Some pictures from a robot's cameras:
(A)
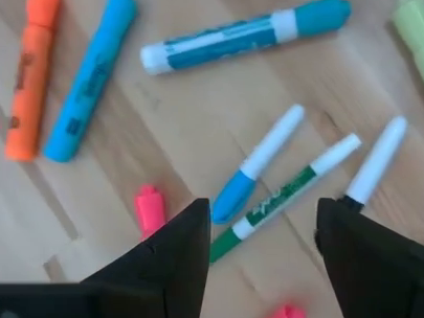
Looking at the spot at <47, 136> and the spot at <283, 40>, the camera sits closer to the spot at <283, 40>.
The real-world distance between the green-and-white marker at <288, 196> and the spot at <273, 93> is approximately 6 centimetres.
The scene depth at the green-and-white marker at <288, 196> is 19 centimetres.
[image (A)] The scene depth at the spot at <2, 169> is 27 centimetres.
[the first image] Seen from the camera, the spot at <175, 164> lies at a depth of 22 centimetres.
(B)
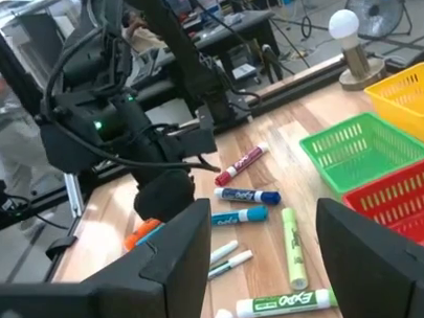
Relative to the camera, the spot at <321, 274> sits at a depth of 35 centimetres.
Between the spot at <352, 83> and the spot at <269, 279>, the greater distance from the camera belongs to the spot at <352, 83>.
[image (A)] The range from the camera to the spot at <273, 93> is 20 centimetres.
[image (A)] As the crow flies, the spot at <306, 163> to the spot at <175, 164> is 8 centimetres.
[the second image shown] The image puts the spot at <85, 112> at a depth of 33 centimetres.
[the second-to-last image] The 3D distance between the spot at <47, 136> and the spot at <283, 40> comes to 18 centimetres.
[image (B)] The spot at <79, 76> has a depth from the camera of 39 centimetres.
